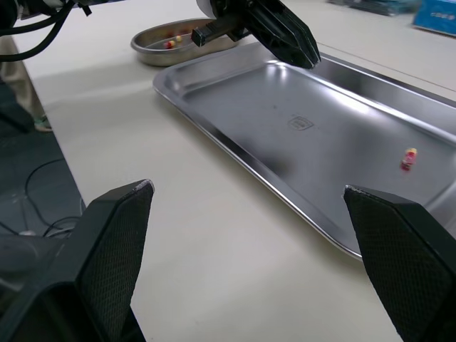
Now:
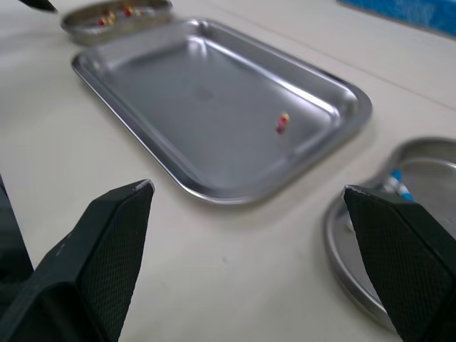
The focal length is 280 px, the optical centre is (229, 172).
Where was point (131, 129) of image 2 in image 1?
[242, 160]
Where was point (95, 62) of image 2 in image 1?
[174, 82]
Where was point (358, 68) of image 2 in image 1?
out of view
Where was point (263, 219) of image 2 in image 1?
hidden
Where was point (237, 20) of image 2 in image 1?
hidden
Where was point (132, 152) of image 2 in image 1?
[236, 187]
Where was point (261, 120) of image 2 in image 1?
[380, 155]
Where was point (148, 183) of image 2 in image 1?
on the gripper
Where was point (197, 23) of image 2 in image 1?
hidden
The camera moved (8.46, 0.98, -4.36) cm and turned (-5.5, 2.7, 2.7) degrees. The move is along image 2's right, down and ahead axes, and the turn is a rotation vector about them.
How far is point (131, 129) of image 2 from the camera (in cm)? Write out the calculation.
Match in image 1: (242, 160)
Lens distortion: small
Corrected for the turn = (242, 160) rotated by (5.5, -2.7, -2.7) degrees = (228, 133)
Shift in x = 228 - 131 = 97 px
Pixels from centre = 228 - 229 = -1 px
Depth = (focal length × move right - pixels from centre × move ahead) / shift = (280 × 8.46 - (-1) × (-4.36)) / 97 = (2368.8 - 4.36) / 97 = 2364.44 / 97 = 24.4 cm
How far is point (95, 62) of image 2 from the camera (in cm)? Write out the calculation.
Match in image 1: (174, 82)
Lens distortion: small
Corrected for the turn = (174, 82) rotated by (5.5, -2.7, -2.7) degrees = (153, 53)
Shift in x = 153 - 95 = 58 px
Pixels from centre = 153 - 229 = -76 px
Depth = (focal length × move right - pixels from centre × move ahead) / shift = (280 × 8.46 - (-76) × (-4.36)) / 58 = (2368.8 - 331.36) / 58 = 2037.44 / 58 = 35.1 cm
